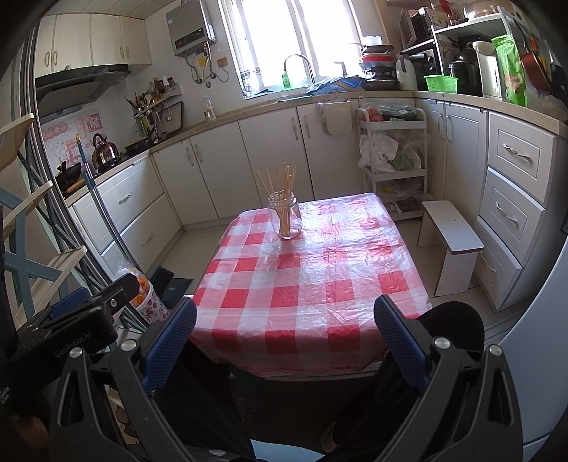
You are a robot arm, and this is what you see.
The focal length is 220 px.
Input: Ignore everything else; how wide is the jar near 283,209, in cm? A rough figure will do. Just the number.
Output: 8
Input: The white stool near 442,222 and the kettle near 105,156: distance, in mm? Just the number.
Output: 2092
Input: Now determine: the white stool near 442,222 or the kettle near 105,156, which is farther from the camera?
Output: kettle
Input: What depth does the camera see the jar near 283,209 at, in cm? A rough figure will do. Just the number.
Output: 55
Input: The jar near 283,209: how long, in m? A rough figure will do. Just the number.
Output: 0.13
